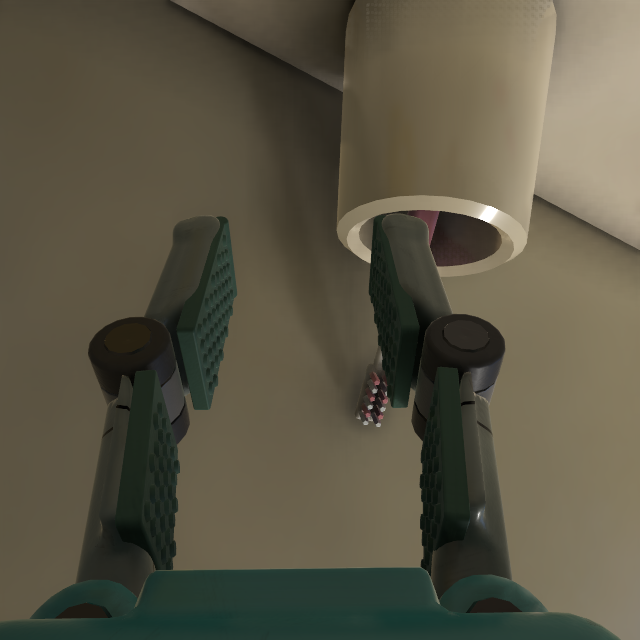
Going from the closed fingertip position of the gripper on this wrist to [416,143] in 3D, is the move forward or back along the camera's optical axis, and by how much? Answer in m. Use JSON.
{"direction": "forward", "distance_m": 0.054}

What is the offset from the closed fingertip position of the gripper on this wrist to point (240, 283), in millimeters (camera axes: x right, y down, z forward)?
(-31, -8, 112)

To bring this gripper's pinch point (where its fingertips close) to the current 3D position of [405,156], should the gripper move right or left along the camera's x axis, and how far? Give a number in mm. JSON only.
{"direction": "right", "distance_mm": 34}

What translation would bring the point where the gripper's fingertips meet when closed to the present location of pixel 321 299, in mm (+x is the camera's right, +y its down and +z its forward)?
(5, -2, 133)

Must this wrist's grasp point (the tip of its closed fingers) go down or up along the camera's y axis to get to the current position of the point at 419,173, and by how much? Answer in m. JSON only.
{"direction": "up", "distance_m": 0.042}

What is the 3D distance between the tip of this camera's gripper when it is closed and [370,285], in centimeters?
2.3

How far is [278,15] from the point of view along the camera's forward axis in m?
0.248

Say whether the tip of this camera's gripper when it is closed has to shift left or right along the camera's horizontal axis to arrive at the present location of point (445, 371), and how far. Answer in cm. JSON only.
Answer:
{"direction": "right", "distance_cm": 2.7}

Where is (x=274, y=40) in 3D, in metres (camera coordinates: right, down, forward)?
(-0.022, -0.134, 0.263)

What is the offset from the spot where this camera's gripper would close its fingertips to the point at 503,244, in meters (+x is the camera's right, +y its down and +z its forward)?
(0.076, -0.021, 0.077)

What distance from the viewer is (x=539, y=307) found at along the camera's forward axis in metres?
0.355

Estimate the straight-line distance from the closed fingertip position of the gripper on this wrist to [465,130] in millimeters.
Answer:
95

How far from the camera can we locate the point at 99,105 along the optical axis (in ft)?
0.746

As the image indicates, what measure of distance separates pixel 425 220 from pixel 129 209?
123 millimetres

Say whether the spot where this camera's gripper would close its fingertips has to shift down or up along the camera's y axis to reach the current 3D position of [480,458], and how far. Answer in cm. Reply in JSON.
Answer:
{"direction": "down", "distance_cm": 2.9}

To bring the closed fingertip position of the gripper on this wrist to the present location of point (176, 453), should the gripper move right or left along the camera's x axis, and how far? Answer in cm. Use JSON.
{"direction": "left", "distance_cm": 2.4}

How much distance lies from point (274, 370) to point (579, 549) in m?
0.234

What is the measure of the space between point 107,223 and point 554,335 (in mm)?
279

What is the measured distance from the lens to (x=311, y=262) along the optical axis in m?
0.270

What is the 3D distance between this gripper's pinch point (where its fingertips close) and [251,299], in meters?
0.117
